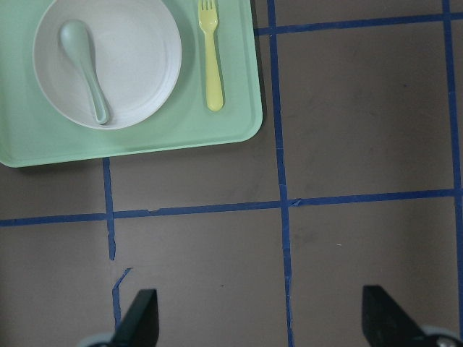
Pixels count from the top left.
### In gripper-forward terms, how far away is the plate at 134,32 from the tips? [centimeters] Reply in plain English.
Projected onto the approach axis, the distance from the fingertips to the plate at 134,32 comes to 32.3 centimeters.

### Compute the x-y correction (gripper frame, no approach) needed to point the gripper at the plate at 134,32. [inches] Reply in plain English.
To line the gripper up with the plate at 134,32 in its own frame, it should move 5.9 inches left and 8.7 inches up.

